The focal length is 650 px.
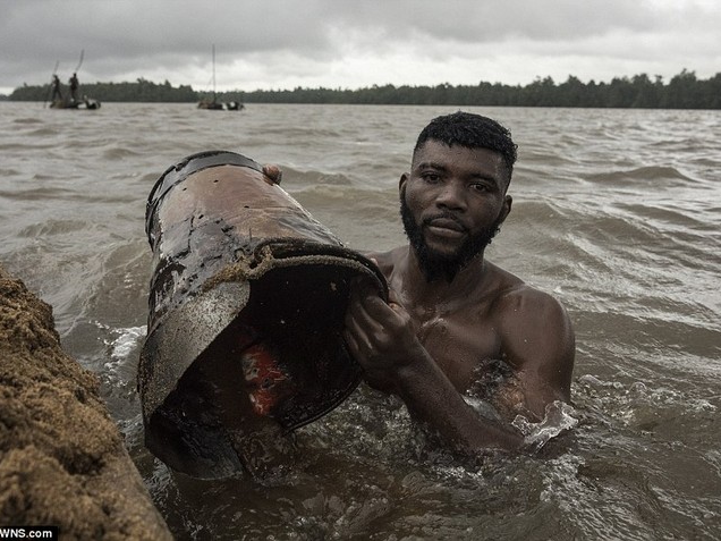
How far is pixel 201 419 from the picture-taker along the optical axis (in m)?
2.01

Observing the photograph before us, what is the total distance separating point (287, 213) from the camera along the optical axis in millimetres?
2086

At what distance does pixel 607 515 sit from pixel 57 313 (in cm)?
337

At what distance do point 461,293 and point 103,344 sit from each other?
6.68 feet

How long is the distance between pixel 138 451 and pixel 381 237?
4373mm

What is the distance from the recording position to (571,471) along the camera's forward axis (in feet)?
8.18

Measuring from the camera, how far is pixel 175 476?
7.24 feet

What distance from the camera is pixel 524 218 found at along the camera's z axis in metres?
7.27

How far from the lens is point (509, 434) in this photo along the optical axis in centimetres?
245

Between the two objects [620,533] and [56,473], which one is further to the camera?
[620,533]

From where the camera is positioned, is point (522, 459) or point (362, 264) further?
point (522, 459)

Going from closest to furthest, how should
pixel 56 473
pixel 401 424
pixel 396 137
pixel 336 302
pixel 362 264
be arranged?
pixel 56 473 < pixel 362 264 < pixel 336 302 < pixel 401 424 < pixel 396 137

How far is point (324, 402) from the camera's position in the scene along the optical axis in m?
2.30

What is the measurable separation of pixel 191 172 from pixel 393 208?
5.24 m

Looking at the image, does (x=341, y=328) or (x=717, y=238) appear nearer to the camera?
(x=341, y=328)

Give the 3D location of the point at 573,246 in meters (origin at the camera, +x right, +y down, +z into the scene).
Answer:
(2.02, -0.23, 6.22)

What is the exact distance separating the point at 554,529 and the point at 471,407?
1.64 ft

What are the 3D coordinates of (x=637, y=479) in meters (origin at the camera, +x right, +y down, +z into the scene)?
(1.05, 0.79, 2.49)

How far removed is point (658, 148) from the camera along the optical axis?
16.2 metres

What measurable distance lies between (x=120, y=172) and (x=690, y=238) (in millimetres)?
7736

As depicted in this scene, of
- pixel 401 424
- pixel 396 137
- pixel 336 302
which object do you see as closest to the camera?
pixel 336 302

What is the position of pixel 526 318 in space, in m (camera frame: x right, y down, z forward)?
(0.73, 0.21, 2.88)

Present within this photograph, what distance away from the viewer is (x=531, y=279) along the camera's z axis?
212 inches
